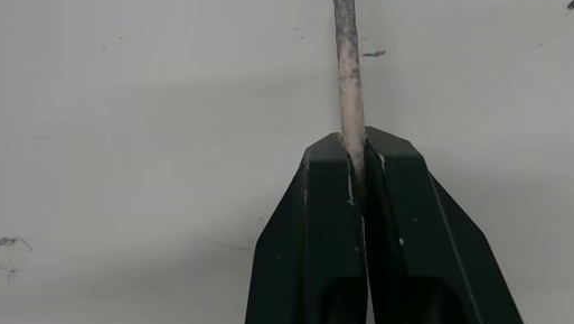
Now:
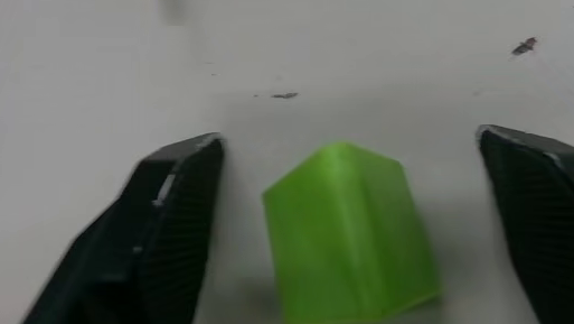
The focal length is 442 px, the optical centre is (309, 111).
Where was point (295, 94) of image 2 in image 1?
[383, 52]
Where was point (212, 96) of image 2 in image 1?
[305, 57]
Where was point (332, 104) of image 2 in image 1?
[418, 59]
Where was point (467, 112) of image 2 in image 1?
[534, 61]
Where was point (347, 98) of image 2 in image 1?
[430, 53]
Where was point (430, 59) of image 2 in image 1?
[497, 16]
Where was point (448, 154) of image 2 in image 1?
[524, 98]
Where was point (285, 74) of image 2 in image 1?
[371, 33]
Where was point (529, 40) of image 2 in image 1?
out of view
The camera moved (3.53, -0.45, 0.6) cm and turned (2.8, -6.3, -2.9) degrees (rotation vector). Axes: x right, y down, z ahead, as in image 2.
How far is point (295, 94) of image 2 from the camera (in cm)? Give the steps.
Match in image 1: (383, 52)
Lens distortion: small
Without the rotation = (383, 52) rotated by (-2.8, 6.3, 2.9) degrees = (436, 78)
Shift in x = 436 - 295 = 141 px
Pixels from centre = 436 - 309 = 127 px
Depth = (focal length × move right - pixels from centre × move ahead) / shift = (442 × 3.53 - 127 × 0.6) / 141 = (1560.26 - 76.2) / 141 = 1484.06 / 141 = 10.5 cm
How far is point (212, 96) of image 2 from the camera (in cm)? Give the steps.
Match in image 1: (305, 57)
Lens distortion: small
Without the rotation = (305, 57) rotated by (-2.8, 6.3, 2.9) degrees = (356, 80)
Shift in x = 356 - 212 = 144 px
Pixels from centre = 356 - 309 = 47 px
Depth = (focal length × move right - pixels from centre × move ahead) / shift = (442 × 3.53 - 47 × 0.6) / 144 = (1560.26 - 28.2) / 144 = 1532.06 / 144 = 10.6 cm
